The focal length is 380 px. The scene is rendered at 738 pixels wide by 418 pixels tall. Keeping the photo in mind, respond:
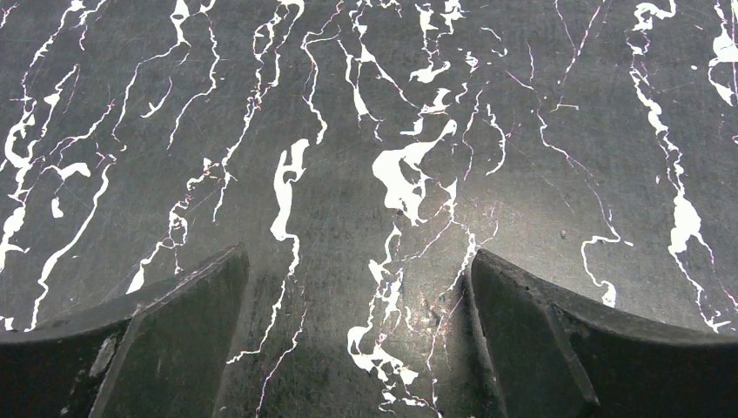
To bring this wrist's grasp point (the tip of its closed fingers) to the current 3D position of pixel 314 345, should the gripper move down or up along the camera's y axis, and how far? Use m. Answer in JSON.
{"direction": "down", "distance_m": 0.034}

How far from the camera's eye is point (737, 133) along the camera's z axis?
0.177m

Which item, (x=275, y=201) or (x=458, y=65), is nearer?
(x=275, y=201)

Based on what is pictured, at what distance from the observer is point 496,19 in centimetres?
21.1

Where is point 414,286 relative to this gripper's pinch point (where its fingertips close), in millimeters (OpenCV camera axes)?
(24, 12, 7)

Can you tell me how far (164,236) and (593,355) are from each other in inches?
6.60

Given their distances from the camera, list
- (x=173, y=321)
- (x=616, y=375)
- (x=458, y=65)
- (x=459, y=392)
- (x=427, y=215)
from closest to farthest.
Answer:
1. (x=616, y=375)
2. (x=173, y=321)
3. (x=459, y=392)
4. (x=427, y=215)
5. (x=458, y=65)

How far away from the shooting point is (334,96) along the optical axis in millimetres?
195

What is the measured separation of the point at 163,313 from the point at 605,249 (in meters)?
0.167

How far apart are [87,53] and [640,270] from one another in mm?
304

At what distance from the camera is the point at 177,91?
7.90 inches

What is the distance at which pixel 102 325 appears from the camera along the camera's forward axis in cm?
7.5

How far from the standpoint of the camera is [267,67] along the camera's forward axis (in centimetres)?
20.4

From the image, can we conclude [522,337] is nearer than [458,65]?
Yes

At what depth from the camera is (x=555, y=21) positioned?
8.21 inches

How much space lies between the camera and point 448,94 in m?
0.193

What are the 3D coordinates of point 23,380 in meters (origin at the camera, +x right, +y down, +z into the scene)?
(-0.048, 0.024, 0.053)

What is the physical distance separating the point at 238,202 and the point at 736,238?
0.715 feet

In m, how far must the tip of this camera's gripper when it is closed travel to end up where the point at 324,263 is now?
0.019

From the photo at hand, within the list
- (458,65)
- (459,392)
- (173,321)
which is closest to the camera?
(173,321)

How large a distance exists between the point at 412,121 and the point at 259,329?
0.120 m

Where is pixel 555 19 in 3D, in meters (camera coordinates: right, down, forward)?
(0.109, -0.108, 0.209)

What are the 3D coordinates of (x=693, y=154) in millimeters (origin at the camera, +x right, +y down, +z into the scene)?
(155, -27, 174)

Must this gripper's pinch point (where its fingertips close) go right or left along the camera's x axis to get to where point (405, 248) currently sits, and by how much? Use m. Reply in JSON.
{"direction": "right", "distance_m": 0.020}

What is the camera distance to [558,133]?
0.594 ft

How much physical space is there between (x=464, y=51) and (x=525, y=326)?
0.157 m

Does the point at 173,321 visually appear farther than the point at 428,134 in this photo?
No
